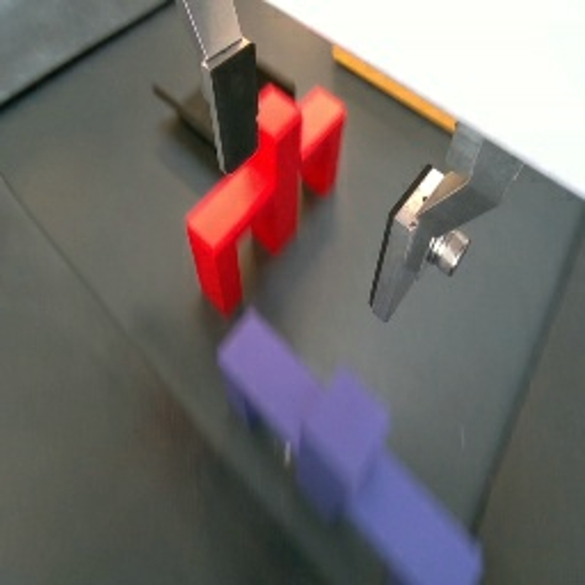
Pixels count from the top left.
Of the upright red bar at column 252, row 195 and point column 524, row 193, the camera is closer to the upright red bar at column 252, row 195.
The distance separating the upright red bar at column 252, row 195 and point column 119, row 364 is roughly 13.2cm.
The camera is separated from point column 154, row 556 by 17.3cm.
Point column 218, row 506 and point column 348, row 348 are 13.4cm apart.
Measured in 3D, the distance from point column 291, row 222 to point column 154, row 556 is 21.7cm.
